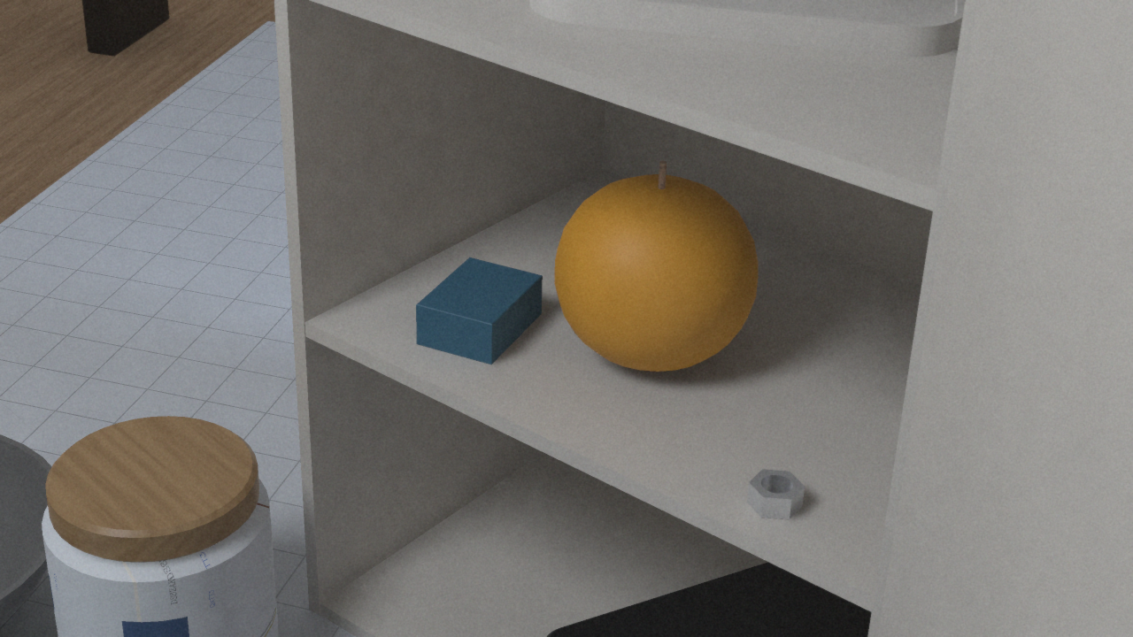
The straight-line distance between the spot at pixel (x=229, y=138) and the jar at (x=160, y=533) is 570 millimetres.
The depth of the nut at (x=775, y=494) is 565 millimetres.
Checking the spot at pixel (x=840, y=558) against the block at (x=479, y=310), the farther from the camera turns out to be the block at (x=479, y=310).
The distance between the lens and the jar at (x=160, y=533) is 638 millimetres.
Along the camera's viewing axis, the spot at pixel (x=394, y=395) is 730 millimetres out.
